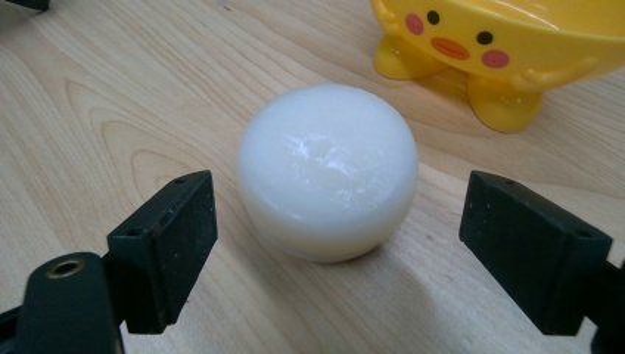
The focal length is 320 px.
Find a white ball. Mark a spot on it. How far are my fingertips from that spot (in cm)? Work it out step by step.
Where the fingertips would meet: pixel (337, 195), depth ≈ 11.2 cm
White ball: pixel (329, 158), depth ≈ 10.4 cm
Ahead = object depth - fingertip depth = 10.4 - 11.2 = -0.8 cm
Right of the fingertips ≈ -0.3 cm
Down from the fingertips ≈ -1.2 cm
Distance = √(ahead² + right² + down²) = √((-0.8)² + (-0.3)² + (-1.2)²) = 1.5 cm
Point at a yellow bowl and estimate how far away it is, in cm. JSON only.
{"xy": [529, 46], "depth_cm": 11.3}
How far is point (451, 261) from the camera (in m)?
0.124
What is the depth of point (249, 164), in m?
0.107
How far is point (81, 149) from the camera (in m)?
0.159
